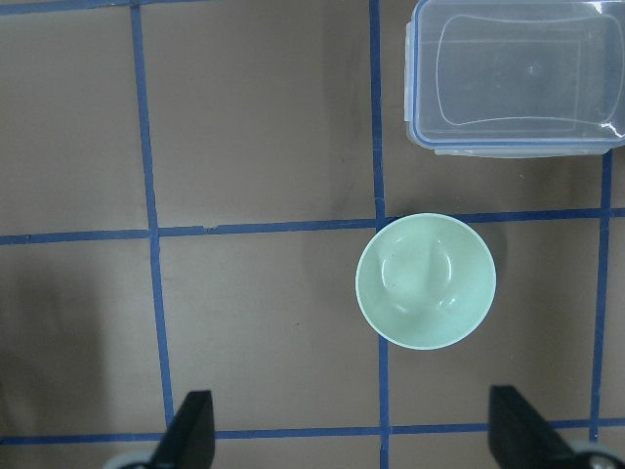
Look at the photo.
[request] Hey, which is nearer the camera, the point at (26,283) or the point at (522,133)?
[reply] point at (522,133)
[request] Distance from camera to the point at (158,392) minus distance to the point at (548,22): what is it (mm)?
[reply] 124
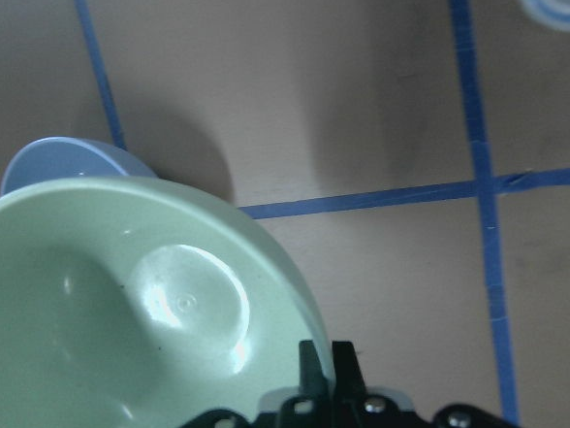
[request] Hey, which is nearer the camera, the point at (568,413) or the point at (139,334)?
[reply] point at (139,334)
[request] Distance from camera to the point at (346,272) minus distance to the point at (58,290): what is it (mm)?
[reply] 123
